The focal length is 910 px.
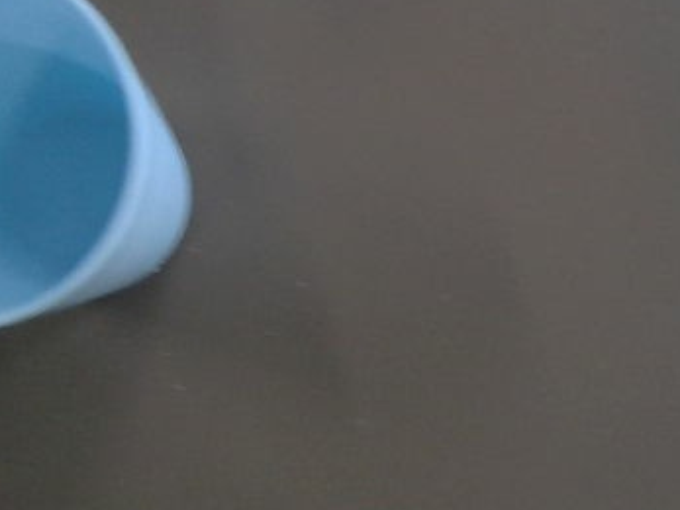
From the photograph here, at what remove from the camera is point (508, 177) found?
0.268m

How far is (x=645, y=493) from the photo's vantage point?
0.848ft

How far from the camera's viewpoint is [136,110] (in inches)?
8.57

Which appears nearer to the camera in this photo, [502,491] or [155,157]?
[155,157]

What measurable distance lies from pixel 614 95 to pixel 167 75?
134mm

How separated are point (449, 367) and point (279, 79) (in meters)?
0.099

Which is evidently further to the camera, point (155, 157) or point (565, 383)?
point (565, 383)

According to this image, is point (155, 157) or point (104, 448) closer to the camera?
point (155, 157)

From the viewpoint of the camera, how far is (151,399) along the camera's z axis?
27.0 cm

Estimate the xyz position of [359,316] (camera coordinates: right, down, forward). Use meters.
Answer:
(0.006, 0.018, 0.267)

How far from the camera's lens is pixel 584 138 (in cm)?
26.7

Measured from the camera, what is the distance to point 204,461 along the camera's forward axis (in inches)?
10.53

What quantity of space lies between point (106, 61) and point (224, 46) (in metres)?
0.045

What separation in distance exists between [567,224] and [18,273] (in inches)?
6.18

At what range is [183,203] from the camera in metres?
0.265

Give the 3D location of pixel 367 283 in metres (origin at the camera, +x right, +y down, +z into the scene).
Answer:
(0.008, 0.008, 0.268)

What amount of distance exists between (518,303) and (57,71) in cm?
14.2

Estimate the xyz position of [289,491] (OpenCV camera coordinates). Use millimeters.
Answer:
(-14, 67, 265)

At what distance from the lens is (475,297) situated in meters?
0.266

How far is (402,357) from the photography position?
0.266 metres
